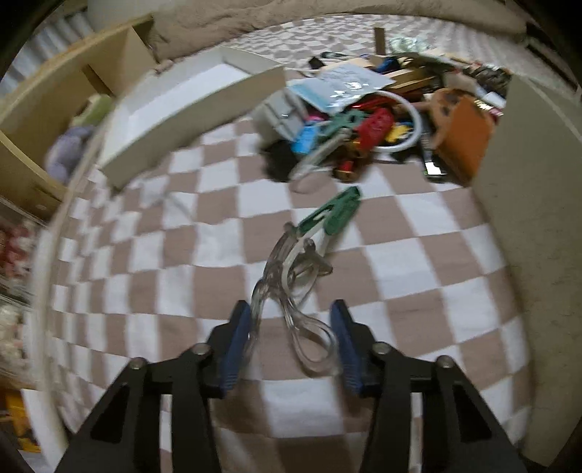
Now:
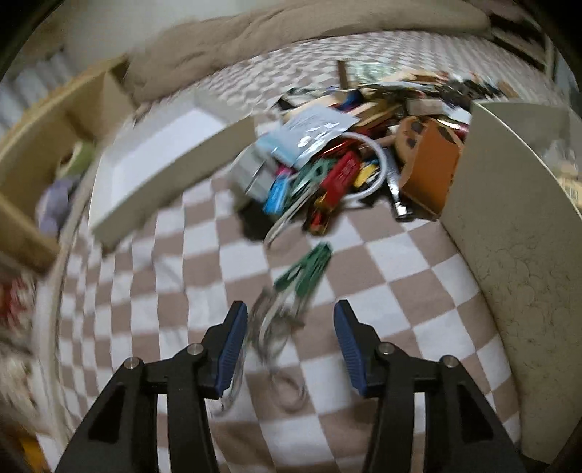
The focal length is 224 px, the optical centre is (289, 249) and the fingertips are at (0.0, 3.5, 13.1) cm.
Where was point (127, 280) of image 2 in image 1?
[133, 219]
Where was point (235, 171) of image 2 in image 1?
[264, 109]
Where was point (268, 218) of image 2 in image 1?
[296, 157]
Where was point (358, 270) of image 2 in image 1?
[387, 220]
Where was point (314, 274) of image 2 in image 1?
[341, 215]
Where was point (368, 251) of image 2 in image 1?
[398, 203]
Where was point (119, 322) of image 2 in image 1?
[118, 263]
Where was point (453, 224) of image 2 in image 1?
[484, 193]
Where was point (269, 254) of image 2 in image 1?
[293, 196]
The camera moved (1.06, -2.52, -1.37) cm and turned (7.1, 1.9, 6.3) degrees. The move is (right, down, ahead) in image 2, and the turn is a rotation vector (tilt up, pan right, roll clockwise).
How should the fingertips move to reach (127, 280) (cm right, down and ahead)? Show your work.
In image 1: (133, 219)
Lens distortion: too large to triangulate
Depth by eye ≈ 20.4 cm
Right of the camera ≈ -18.4 cm
Down from the camera ≈ 3.5 cm
Offset = (right, down, depth) - fingertips = (-18.4, 3.5, 20.4) - (0.0, 3.5, 13.1) = (-18.4, 0.0, 7.3) cm
Between the fingers? no
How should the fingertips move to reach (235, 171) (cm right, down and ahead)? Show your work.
In image 1: (264, 109)
Lens distortion: too large to triangulate
Depth by eye ≈ 19.2 cm
Right of the camera ≈ -4.9 cm
Down from the camera ≈ -7.1 cm
Offset = (right, down, depth) - fingertips = (-4.9, -7.1, 19.2) - (0.0, 3.5, 13.1) = (-4.9, -10.6, 6.1) cm
Between the fingers? no
